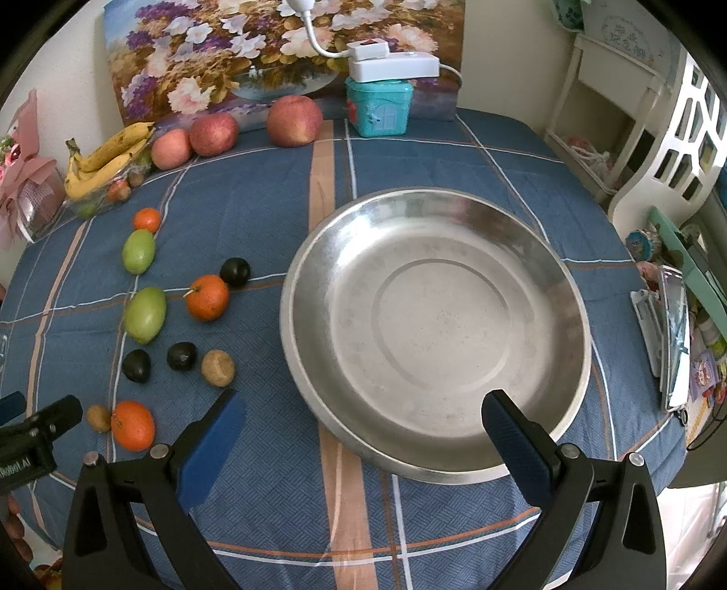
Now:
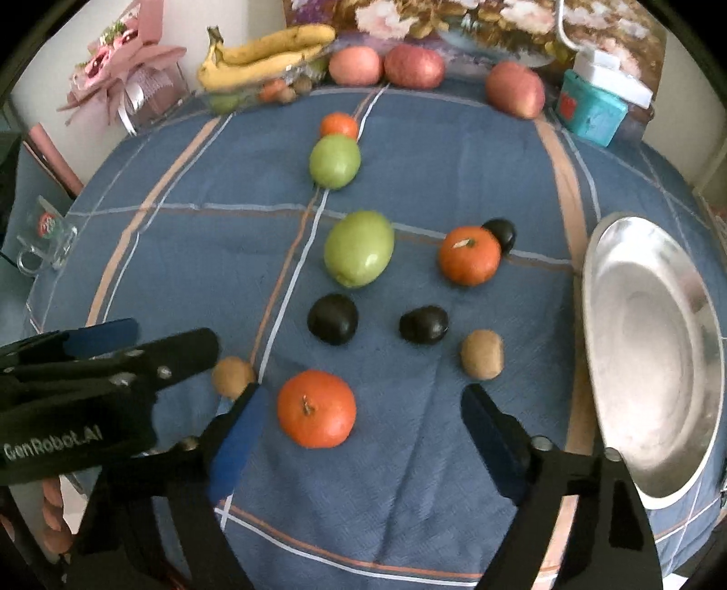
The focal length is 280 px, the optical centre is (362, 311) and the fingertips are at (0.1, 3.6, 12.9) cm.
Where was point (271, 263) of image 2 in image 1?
[111, 338]
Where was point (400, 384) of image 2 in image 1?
[177, 401]
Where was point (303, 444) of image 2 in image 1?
[127, 449]
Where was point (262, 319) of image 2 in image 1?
[110, 377]
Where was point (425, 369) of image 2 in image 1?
[190, 388]
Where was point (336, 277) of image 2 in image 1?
[135, 339]
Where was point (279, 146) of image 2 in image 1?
[116, 244]
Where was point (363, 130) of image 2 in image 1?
[167, 213]
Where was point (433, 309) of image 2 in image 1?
[178, 345]
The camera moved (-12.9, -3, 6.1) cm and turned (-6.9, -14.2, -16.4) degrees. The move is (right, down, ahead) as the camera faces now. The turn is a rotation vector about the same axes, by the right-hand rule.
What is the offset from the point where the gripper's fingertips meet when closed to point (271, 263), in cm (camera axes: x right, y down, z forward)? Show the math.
In image 1: (111, 338)
Lens distortion: too large to triangulate
Depth by eye: about 18.7 cm
Right of the camera: about -6.4 cm
Down from the camera: about -3.4 cm
From the fingertips = (right, down, depth) - fingertips = (-6.4, -3.4, 18.7) - (0.1, 3.6, 12.9) = (-6.5, -7.0, 5.8) cm
Between the fingers? no
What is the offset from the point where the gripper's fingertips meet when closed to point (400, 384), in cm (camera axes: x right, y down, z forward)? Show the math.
In image 1: (177, 401)
Lens distortion: too large to triangulate
Depth by eye: about 15.0 cm
Right of the camera = (x - centre x) * depth / focal length = (400 - 362) * 15.0 / 280 = 2.0 cm
Down from the camera = (y - centre y) * depth / focal length = (384 - 311) * 15.0 / 280 = 3.9 cm
From the fingertips = (right, down, depth) - fingertips = (2.0, 3.9, 15.0) - (0.1, 3.6, 12.9) = (1.9, 0.3, 2.1) cm
Between the fingers? no
